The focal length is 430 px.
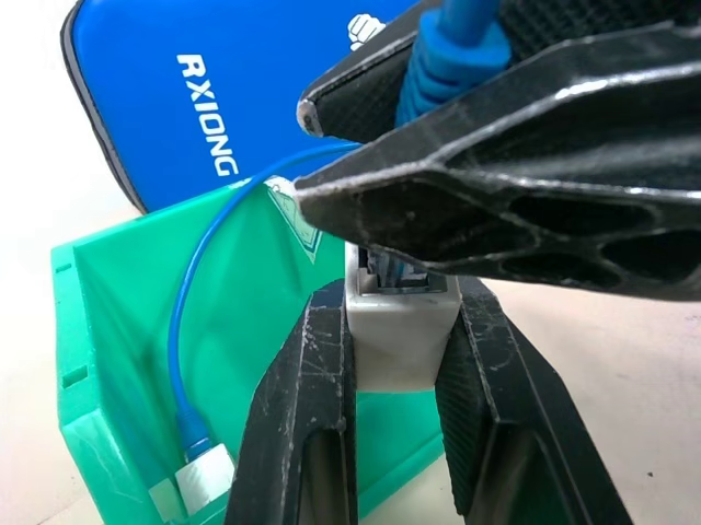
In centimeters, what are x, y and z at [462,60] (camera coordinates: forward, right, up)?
(5.1, 1.3, 2.4)

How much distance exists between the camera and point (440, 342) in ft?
0.241

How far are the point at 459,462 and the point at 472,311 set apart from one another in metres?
0.023

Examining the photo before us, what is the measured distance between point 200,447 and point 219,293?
0.305ft

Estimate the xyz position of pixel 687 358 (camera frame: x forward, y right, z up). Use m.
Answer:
(0.187, 0.148, -0.041)

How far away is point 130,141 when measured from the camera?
0.313m

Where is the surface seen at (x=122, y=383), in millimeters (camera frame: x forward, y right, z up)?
(159, -85, -44)

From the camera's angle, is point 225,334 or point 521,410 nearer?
point 521,410

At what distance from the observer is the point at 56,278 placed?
0.182 metres

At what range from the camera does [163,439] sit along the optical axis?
170mm

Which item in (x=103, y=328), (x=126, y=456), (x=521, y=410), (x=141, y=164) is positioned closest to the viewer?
(x=521, y=410)

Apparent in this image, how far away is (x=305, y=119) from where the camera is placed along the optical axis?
0.235ft

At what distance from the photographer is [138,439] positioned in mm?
140

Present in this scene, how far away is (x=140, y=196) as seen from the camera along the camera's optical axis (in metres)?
0.334

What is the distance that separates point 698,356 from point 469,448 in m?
0.185

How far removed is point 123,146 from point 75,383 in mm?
236

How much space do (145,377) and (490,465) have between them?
0.186m

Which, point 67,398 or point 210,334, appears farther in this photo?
point 210,334

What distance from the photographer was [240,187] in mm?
233

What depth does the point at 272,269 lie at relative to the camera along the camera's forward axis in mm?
247

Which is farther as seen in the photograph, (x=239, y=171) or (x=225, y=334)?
(x=239, y=171)

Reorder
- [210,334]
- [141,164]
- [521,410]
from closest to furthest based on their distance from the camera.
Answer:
[521,410] → [210,334] → [141,164]

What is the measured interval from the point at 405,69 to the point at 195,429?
173mm
